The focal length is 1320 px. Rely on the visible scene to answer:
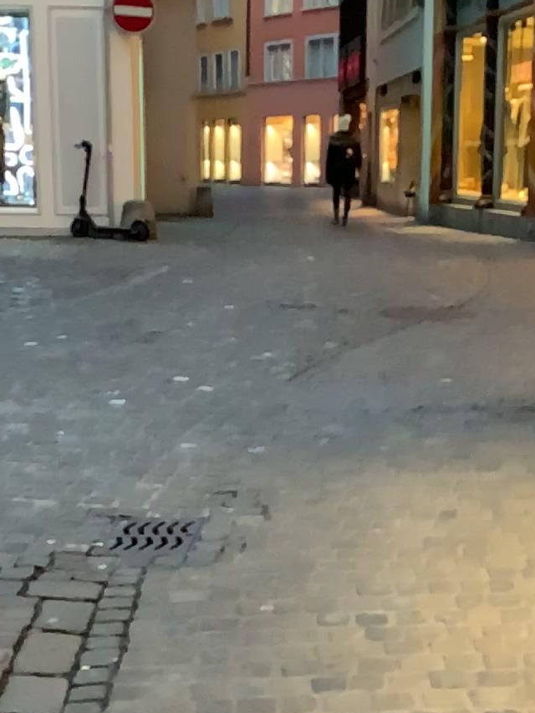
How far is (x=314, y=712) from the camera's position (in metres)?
2.91

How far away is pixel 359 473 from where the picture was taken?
4.83 metres

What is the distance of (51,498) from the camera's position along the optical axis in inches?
180

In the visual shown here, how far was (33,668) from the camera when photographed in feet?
10.4

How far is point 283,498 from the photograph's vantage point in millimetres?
4556

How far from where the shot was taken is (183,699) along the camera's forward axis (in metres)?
3.00

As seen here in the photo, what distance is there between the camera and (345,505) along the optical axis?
4464 millimetres
